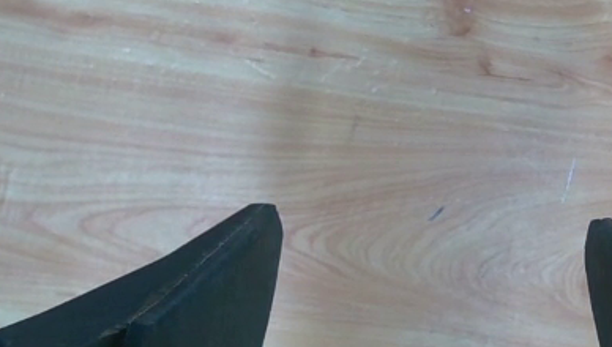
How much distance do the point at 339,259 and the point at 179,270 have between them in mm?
202

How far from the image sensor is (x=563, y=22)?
294 millimetres

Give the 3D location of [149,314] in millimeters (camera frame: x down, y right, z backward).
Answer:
(18, -19, -91)

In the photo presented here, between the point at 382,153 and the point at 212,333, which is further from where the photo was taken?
the point at 382,153

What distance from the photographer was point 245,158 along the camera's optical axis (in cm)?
30.1

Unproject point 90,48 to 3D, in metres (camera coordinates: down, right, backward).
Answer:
(-0.052, -0.086, -0.296)

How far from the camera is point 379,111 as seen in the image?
299 millimetres

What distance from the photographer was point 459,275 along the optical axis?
307 mm

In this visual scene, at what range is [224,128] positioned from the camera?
0.983 feet

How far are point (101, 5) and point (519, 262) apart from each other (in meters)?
0.212

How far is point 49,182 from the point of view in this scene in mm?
302

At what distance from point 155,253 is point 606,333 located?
0.219 m

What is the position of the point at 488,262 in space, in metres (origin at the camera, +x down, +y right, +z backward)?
(0.041, 0.084, -0.306)

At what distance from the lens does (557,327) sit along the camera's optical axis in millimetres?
310

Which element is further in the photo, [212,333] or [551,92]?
[551,92]

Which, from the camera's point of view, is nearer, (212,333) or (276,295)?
(212,333)

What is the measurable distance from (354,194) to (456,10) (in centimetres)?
9.4

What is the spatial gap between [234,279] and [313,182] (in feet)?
0.600

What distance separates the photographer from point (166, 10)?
294 mm

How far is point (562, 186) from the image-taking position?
0.992ft

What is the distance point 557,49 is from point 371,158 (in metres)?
0.099
